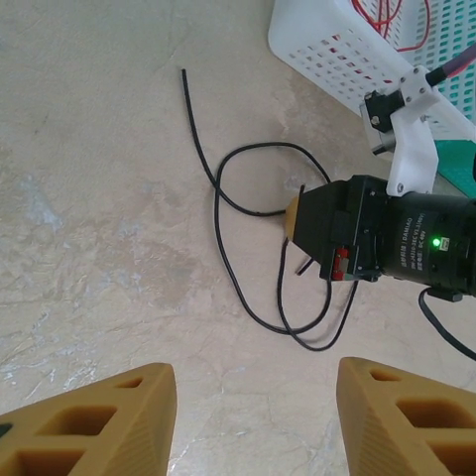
Q1. How much does the wrist need to advance for the fingertips to be even with the white basket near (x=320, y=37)? (Unit: centimeters)
A1. Approximately 25.3 cm

Q2. If I wanted my jaws lined up with the white basket, how far would I slide sideways? (Unit: centimeters)
A2. Right: 5.0 cm

Q3. Please tell me how far I should go up or down in the gripper's frame to center on the white basket. (Unit: centimeters)
A3. Up: 7.9 cm

